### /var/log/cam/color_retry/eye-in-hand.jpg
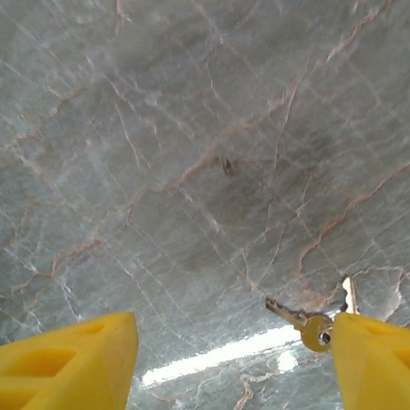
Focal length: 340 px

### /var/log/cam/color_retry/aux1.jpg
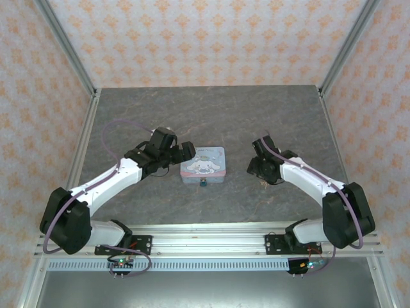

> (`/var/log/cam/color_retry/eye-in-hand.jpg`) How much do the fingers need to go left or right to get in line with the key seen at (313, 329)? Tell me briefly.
3.2 cm to the right to line up with the key seen at (313, 329).
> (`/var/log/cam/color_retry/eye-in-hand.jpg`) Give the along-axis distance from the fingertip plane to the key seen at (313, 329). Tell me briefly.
3.0 cm from the fingertips.
